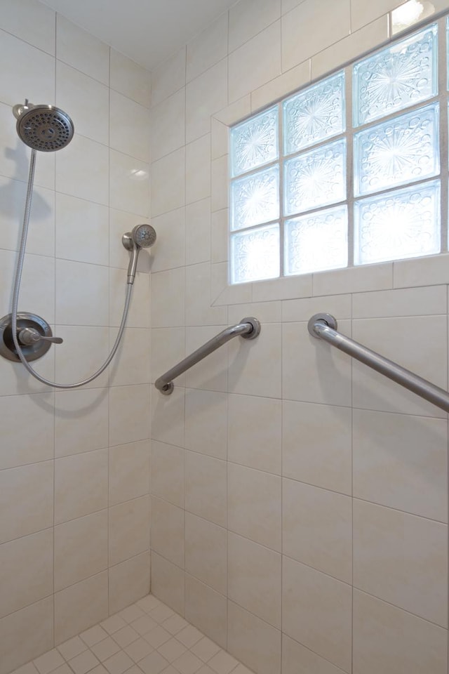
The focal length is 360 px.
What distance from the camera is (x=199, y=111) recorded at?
130cm

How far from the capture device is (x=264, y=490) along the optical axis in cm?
109

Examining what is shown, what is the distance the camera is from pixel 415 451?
812 mm

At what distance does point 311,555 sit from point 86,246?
1.23 m

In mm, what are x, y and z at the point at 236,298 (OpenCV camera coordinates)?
(38, -125, 1169)

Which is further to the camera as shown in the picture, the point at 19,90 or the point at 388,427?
the point at 19,90

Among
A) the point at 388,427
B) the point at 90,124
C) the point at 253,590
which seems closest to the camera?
the point at 388,427

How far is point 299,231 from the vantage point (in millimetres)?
1057

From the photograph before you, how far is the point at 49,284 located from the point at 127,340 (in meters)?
0.35

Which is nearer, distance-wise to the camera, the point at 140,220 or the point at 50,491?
the point at 50,491

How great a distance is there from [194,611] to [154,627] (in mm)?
154

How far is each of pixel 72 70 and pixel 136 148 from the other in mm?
314

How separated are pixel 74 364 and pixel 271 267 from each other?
2.50ft

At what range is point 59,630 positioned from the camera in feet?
3.95

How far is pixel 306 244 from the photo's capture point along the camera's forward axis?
1.04m

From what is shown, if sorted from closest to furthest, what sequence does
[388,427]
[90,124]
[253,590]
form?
[388,427]
[253,590]
[90,124]

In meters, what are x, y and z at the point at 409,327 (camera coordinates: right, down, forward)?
(0.43, -0.02, 0.83)

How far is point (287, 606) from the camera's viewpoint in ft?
3.38

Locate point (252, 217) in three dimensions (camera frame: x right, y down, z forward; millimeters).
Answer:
(93, -389, 1165)

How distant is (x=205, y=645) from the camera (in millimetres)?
1201

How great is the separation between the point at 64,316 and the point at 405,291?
1.06m

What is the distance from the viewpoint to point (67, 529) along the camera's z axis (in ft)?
4.06

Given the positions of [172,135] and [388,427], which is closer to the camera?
[388,427]
